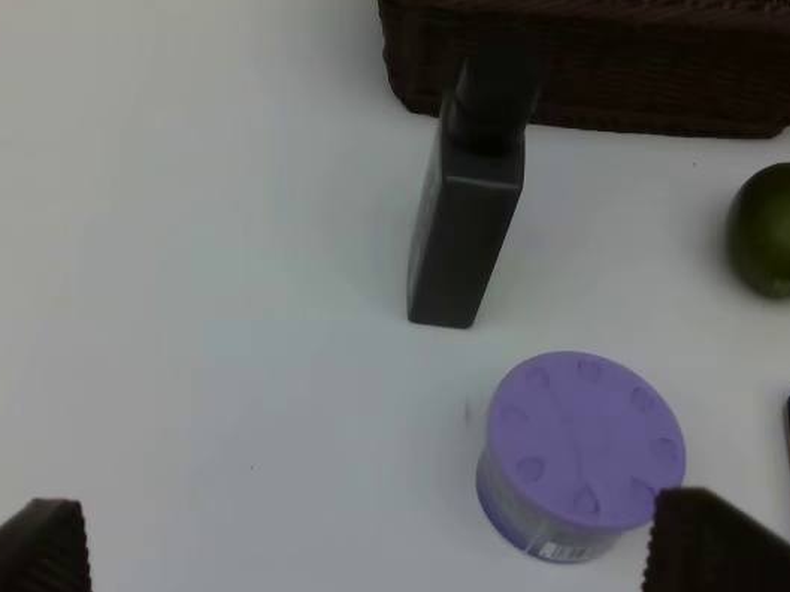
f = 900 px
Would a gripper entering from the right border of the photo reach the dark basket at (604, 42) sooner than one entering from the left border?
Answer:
yes
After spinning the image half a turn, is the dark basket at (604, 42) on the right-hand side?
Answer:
no
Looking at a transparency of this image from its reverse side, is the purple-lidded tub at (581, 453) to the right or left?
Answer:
left
